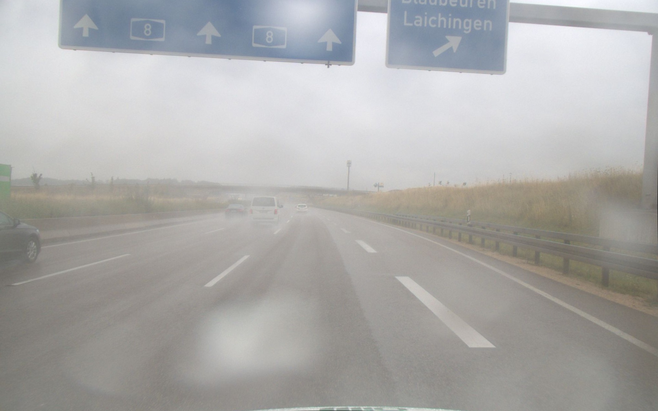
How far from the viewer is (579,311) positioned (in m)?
8.07

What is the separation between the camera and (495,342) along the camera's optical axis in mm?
6218

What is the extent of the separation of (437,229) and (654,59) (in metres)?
17.3

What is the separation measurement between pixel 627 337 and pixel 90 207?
25767 mm

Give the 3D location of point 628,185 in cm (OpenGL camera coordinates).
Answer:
(1251, 66, -2353)

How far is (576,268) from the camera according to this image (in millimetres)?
14388

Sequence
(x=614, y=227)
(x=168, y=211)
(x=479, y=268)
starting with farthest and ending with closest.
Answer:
(x=168, y=211) → (x=614, y=227) → (x=479, y=268)

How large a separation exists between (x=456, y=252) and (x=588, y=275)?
17.1ft

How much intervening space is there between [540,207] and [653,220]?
11755 mm

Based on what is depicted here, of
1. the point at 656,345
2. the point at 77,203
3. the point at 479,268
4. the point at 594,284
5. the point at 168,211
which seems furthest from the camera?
the point at 168,211

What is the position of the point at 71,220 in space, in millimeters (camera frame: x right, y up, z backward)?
(-11185, -739, -23549)

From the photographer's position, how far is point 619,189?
24.0 m

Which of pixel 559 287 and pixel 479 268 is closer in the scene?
pixel 559 287

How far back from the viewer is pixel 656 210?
17661 millimetres

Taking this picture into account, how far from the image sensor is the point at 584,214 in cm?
2359

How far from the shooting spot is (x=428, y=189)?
59.2ft

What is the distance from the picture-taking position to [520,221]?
29785mm

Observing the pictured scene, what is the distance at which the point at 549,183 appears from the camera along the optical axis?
32.9m

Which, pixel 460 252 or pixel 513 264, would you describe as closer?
pixel 513 264

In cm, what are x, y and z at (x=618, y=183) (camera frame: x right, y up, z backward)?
(1241, 78, -2418)

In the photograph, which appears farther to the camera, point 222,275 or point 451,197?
point 451,197

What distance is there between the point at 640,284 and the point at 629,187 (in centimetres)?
1380

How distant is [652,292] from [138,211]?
97.3ft
